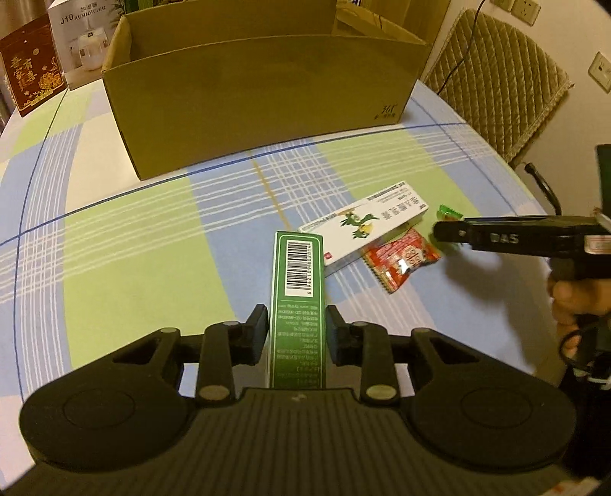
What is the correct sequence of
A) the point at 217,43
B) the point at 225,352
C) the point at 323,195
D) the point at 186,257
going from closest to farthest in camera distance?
the point at 225,352, the point at 217,43, the point at 186,257, the point at 323,195

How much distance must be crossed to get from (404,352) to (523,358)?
0.773ft

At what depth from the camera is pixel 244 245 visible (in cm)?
23.9

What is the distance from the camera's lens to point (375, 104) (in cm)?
31.0

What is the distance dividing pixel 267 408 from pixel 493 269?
0.297m

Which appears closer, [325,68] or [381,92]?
[325,68]

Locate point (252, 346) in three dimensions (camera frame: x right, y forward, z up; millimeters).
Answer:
(-18, 104, -40)

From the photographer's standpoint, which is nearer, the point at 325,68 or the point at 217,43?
the point at 217,43

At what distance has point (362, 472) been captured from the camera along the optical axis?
0.122 feet

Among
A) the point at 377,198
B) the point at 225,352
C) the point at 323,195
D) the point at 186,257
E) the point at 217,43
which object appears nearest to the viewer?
the point at 225,352

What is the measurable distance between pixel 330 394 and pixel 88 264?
24.5 cm

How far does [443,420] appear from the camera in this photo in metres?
0.046

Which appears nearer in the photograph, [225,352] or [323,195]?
[225,352]

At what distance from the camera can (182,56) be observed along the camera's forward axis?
0.170 m

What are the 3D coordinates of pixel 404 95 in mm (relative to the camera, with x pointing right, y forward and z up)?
(137, 314, 189)

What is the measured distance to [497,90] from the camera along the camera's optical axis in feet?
1.995

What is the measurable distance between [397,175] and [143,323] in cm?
29.7

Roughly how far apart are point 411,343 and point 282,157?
0.823 feet

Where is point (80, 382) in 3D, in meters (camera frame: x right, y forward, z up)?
(-0.057, 0.051, -0.037)

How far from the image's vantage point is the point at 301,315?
0.469 feet

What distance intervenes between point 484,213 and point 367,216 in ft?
0.603

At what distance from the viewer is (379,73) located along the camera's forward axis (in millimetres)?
265

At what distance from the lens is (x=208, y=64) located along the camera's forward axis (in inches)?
7.34
